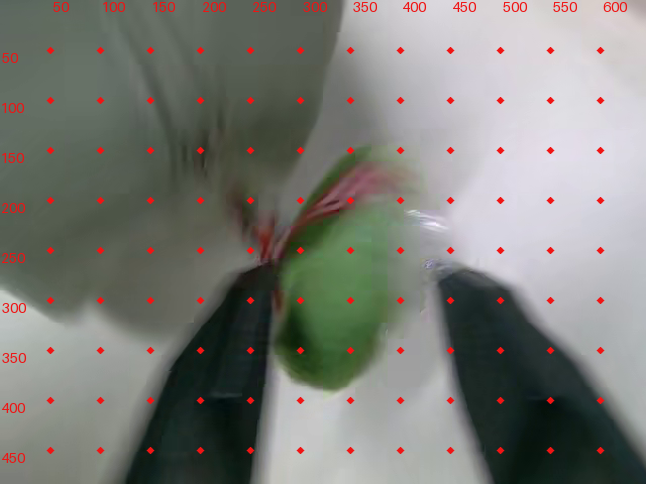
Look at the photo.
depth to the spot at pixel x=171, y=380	0.064 metres
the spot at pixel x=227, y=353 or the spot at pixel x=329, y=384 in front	the spot at pixel x=227, y=353
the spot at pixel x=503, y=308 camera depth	0.075 metres
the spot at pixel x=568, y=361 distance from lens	0.066 metres
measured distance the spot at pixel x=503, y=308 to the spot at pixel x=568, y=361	0.014 metres
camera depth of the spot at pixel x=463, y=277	0.089 metres
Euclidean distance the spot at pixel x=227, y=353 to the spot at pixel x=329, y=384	0.042 metres
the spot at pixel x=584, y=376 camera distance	0.065 metres
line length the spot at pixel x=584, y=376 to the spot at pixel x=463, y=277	0.030 metres
